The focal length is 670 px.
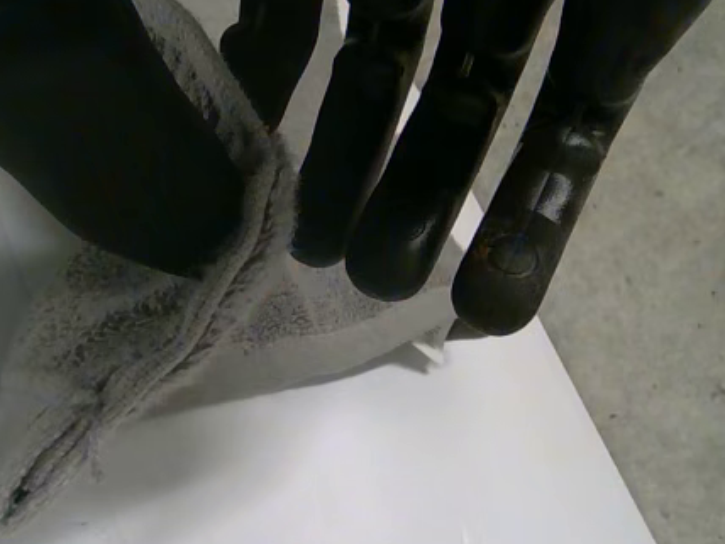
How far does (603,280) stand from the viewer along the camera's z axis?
0.632 metres

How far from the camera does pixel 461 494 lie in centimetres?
32.3

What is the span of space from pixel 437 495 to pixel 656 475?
0.397 meters

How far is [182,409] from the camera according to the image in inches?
7.81

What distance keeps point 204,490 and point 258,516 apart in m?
0.022

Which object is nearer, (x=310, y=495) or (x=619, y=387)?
(x=310, y=495)

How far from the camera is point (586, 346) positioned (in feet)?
2.099

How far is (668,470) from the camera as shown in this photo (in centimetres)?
61.3

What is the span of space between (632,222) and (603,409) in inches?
6.75

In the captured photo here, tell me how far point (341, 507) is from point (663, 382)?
18.22 inches

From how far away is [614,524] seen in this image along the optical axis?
1.704ft

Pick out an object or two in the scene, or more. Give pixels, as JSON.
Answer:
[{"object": "towel", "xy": [144, 339]}]

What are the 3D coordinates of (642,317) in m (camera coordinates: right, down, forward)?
(0.247, 0.042, 0.619)

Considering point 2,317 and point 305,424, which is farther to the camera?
point 305,424

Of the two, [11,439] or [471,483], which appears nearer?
[11,439]

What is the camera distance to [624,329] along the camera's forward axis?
626 mm

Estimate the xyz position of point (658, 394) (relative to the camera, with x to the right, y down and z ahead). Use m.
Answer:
(0.261, 0.109, 0.615)

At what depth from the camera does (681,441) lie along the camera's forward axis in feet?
1.994
